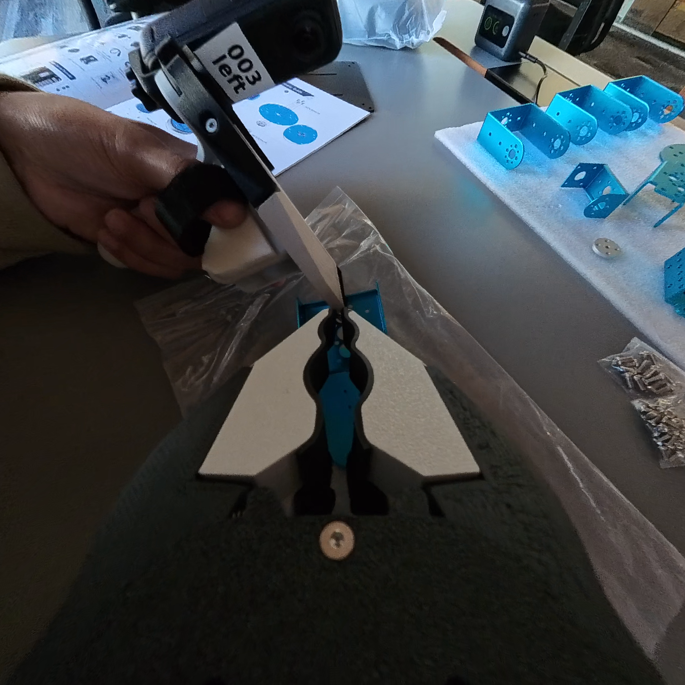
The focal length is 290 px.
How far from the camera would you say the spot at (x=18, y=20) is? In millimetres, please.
approximately 2121mm
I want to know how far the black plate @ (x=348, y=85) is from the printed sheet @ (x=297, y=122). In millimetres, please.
approximately 108mm
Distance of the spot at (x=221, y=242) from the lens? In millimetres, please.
approximately 150mm
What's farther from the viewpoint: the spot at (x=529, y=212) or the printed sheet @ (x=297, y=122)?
the printed sheet @ (x=297, y=122)
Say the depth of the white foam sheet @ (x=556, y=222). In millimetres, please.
approximately 252mm
